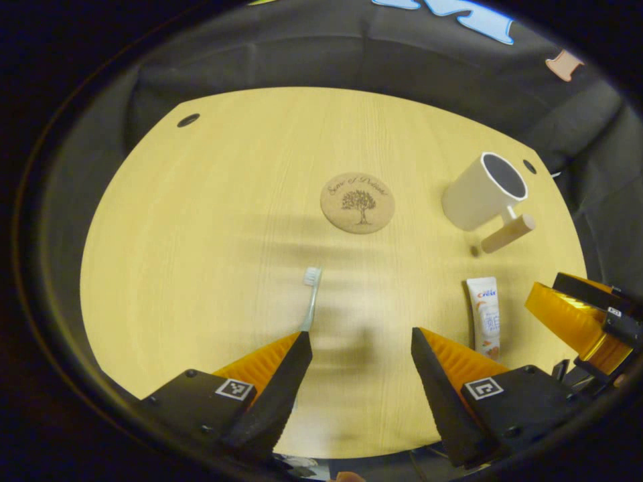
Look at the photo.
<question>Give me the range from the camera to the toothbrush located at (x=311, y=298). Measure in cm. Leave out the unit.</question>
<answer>22.0</answer>
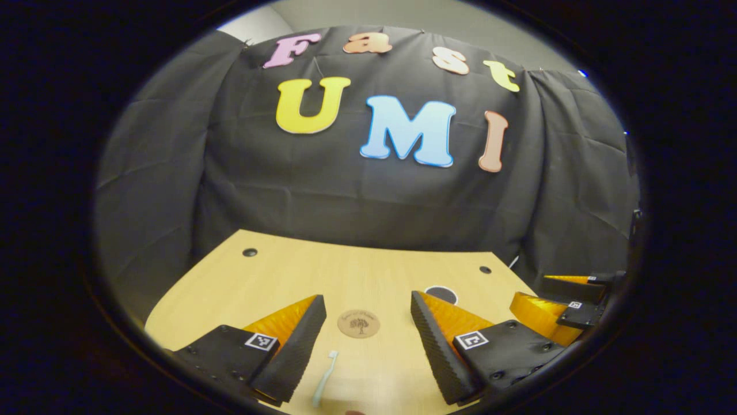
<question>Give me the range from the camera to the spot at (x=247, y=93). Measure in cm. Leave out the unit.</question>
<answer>61.3</answer>
